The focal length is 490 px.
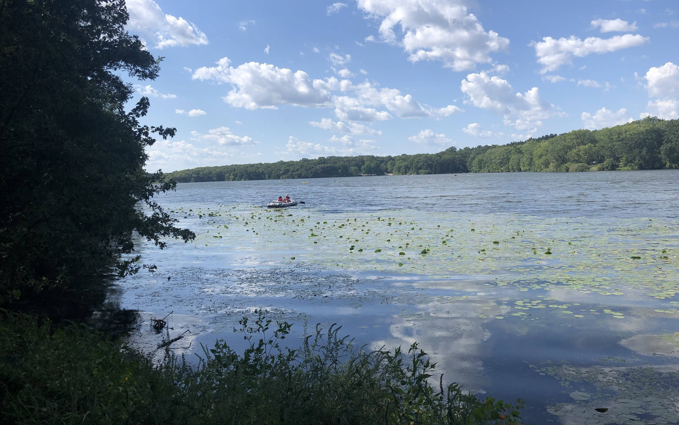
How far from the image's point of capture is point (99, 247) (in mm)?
9352

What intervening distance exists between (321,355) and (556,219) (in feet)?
78.2

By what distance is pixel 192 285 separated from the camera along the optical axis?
1350 centimetres

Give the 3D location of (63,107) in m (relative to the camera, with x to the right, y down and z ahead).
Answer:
(-4.87, -1.86, 8.59)

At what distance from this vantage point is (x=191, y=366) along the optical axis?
7.49 meters

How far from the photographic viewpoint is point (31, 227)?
7.75 meters

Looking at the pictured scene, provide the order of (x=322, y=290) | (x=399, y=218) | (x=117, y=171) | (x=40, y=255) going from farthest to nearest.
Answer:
1. (x=399, y=218)
2. (x=322, y=290)
3. (x=117, y=171)
4. (x=40, y=255)

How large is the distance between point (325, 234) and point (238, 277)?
32.9 feet

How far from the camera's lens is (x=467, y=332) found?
895 cm

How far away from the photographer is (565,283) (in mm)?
12274

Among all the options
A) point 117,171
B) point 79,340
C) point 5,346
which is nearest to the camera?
point 5,346

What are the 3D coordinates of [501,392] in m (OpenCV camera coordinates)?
(2.18, 2.42, 6.56)

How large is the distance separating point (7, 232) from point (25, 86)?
7.96ft

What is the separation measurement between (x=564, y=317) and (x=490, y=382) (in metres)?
3.60

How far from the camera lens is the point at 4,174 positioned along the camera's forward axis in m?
7.67

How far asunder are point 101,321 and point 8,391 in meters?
5.69

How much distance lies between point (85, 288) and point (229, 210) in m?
34.1

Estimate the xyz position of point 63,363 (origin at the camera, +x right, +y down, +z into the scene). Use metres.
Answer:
(-2.93, 1.60, 5.17)

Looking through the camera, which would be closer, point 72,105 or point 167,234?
point 72,105

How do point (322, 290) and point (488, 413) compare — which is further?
point (322, 290)

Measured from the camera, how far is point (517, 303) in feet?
35.1

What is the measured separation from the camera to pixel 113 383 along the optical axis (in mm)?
5172

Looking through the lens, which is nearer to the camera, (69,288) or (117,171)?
(117,171)
